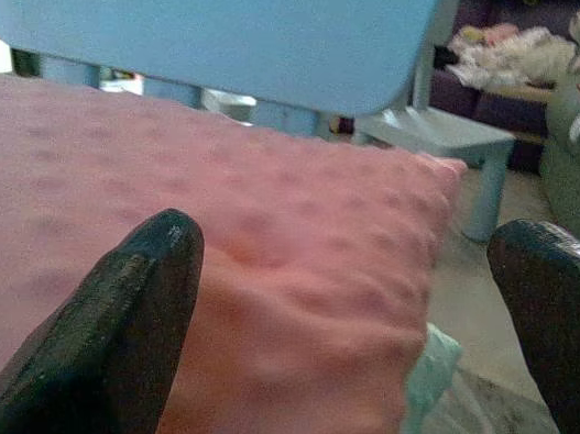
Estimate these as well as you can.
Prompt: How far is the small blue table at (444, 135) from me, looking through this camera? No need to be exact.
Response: approx. 100 cm

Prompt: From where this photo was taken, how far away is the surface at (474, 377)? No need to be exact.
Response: approx. 76 cm

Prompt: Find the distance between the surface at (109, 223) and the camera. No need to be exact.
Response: approx. 14 cm

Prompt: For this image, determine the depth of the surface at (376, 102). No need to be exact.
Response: approx. 28 cm

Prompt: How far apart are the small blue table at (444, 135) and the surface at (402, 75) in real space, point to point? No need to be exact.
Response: approx. 79 cm

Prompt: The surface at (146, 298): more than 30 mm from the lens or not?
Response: yes

